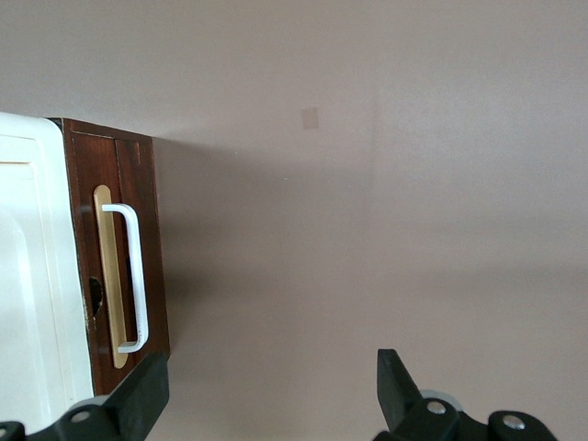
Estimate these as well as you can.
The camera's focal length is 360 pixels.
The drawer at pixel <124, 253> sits 0.417 m from the camera.
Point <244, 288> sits 0.554 m from the camera.
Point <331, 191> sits 0.529 m from the camera.
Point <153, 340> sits 0.506 m from the camera.
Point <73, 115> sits 0.508 m from the camera.
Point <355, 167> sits 0.523 m from the camera.
